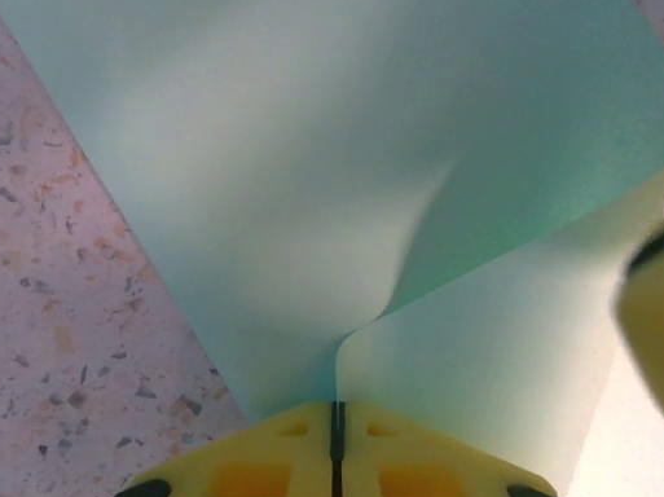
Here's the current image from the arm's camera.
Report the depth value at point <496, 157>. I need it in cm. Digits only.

9.1

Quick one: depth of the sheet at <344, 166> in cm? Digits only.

9.0

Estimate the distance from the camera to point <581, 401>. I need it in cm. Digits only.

9.5

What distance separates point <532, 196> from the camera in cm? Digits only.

9.2

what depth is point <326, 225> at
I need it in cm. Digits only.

9.1

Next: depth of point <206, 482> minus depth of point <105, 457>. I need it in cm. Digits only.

-3.2

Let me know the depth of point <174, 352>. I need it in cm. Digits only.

9.3

